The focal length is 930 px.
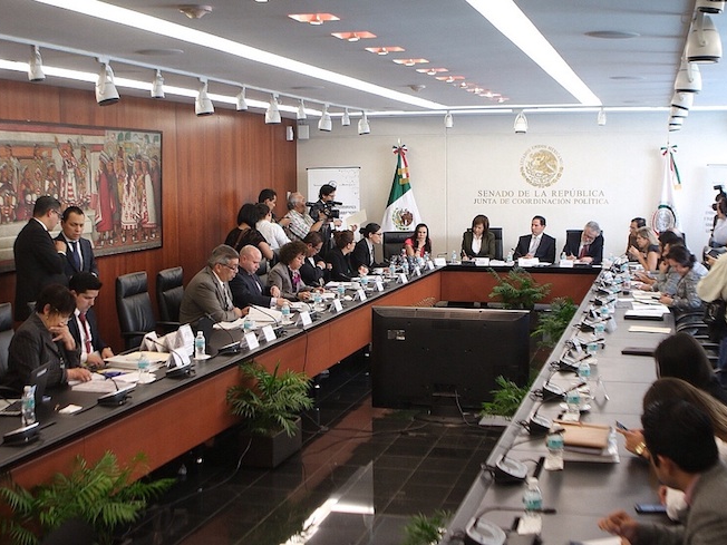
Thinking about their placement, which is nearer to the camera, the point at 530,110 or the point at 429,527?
the point at 429,527

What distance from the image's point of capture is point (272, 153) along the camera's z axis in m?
13.2

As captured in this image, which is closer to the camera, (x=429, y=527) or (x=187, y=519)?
(x=429, y=527)

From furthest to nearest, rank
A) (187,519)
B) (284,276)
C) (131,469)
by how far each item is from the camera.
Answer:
1. (284,276)
2. (187,519)
3. (131,469)

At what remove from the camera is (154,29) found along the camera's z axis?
18.0 ft

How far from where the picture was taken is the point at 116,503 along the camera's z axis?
365cm

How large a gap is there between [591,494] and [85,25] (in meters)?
3.87

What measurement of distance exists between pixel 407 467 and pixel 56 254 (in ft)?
10.3

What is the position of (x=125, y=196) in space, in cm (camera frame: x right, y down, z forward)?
(-241, -77, 941)

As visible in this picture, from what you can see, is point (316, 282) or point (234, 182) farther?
point (234, 182)

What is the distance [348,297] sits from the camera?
27.0ft

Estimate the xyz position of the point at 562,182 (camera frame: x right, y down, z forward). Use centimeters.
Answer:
(291, -132, 1361)

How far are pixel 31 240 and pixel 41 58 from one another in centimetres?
133

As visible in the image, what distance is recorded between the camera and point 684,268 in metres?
7.24

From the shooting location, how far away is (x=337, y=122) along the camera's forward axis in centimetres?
1425

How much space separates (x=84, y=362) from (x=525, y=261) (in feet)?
24.6

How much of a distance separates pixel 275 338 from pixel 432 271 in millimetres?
5252

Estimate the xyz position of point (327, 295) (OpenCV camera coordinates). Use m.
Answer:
(-0.31, 0.20, 8.04)

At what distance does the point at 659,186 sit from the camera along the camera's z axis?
13223 millimetres

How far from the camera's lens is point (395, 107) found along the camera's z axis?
1228 centimetres

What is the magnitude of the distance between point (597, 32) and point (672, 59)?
165cm

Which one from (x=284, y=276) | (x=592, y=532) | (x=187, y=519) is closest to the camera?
(x=592, y=532)

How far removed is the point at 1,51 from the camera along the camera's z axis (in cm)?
631
